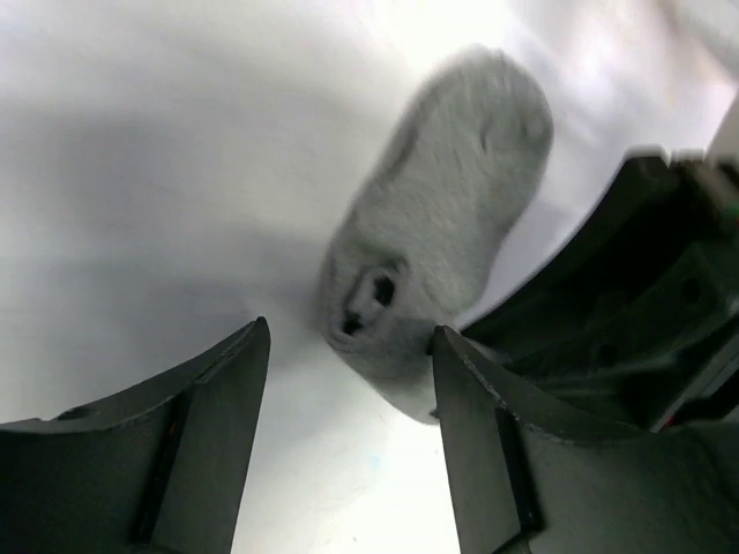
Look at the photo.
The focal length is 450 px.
depth excess of point <327, 350> over point <119, 360> (centimetres): 5.1
which farther point <240, 337> or point <659, 23>: point <659, 23>
point <126, 233> range from camera (centimetres): 12.0
distance camera to point <358, 151> (centimetres): 15.8
